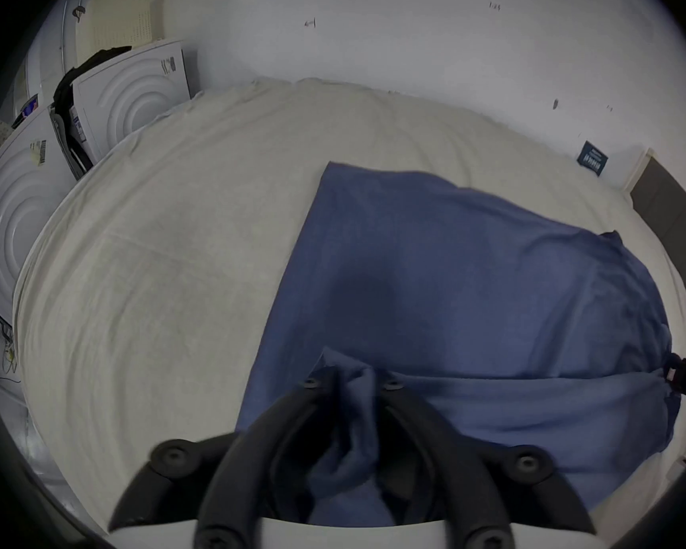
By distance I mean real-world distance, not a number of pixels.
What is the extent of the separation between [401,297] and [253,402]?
0.122 metres

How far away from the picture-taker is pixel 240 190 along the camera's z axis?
20.7 cm

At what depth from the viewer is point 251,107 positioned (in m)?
0.400

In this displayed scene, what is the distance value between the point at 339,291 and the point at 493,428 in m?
0.153

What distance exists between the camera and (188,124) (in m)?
0.364

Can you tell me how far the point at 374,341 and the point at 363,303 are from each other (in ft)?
0.093

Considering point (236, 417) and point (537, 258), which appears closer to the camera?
point (236, 417)

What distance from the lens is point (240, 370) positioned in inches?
4.71

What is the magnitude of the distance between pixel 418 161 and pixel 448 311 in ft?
0.629

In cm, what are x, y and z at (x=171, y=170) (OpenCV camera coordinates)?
(-24.4, -14.3, 23.8)

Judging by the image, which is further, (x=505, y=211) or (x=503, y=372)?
(x=505, y=211)

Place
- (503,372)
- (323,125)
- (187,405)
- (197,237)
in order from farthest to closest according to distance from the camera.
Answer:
(323,125)
(197,237)
(503,372)
(187,405)

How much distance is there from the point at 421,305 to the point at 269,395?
0.119 meters

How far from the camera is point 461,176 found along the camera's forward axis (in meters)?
0.238

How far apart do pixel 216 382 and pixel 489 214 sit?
0.939 feet

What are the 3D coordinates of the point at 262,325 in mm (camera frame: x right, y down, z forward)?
(-51, 32, 135)

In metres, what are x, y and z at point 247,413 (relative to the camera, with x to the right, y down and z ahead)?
(-0.055, 0.078, 0.106)

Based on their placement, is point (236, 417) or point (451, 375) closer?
point (236, 417)

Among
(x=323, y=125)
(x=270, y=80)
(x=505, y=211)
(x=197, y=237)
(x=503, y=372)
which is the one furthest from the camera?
(x=270, y=80)

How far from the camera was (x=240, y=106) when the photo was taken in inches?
16.27

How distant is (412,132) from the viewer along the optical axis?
1.024ft

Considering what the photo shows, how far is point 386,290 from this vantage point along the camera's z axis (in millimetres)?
165

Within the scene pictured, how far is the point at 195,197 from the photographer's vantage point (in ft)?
0.667
